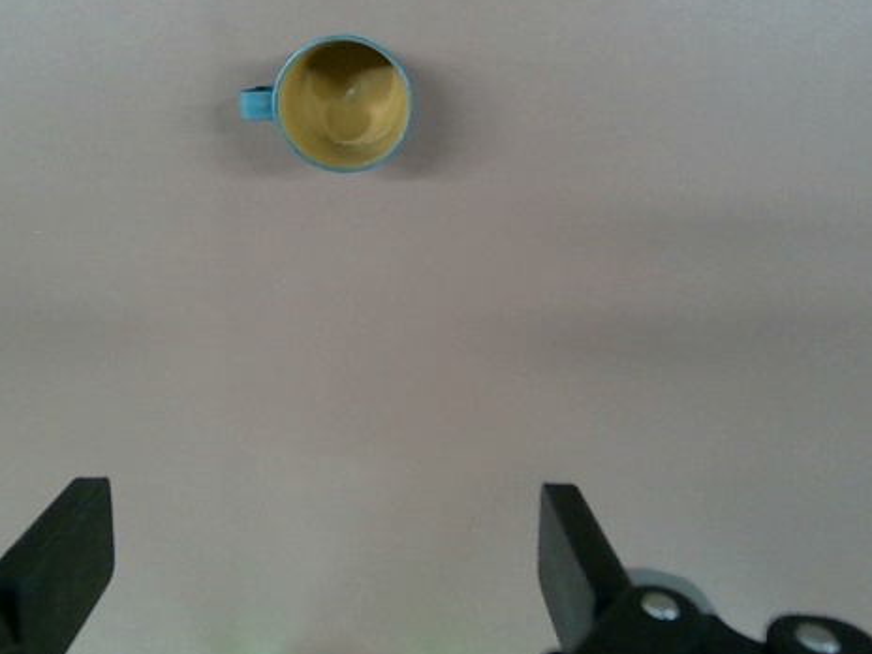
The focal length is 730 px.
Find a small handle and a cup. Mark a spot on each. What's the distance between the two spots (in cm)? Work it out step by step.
Small handle: at (256, 104), depth: about 48.8 cm
Cup: at (341, 100), depth: about 52.3 cm
Difference in the image plane: about 5.6 cm
Depth difference = 52.3 - 48.8 = 3.5 cm
Distance = sqrt(difference in the image plane^2 + depth difference^2) = sqrt(5.6^2 + 3.5^2) = 6.6 cm
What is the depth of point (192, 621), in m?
0.645
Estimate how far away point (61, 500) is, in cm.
13.8
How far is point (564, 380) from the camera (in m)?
0.579
